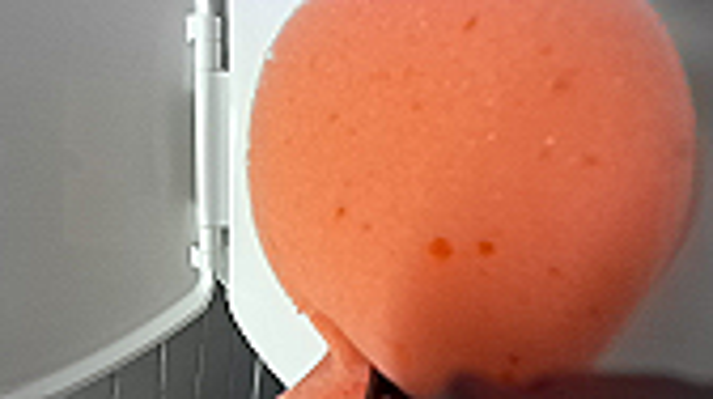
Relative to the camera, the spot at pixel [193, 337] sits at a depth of 70 cm.
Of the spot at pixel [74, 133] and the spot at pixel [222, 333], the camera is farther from the spot at pixel [222, 333].
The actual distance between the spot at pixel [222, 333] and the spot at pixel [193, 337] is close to 6 cm.
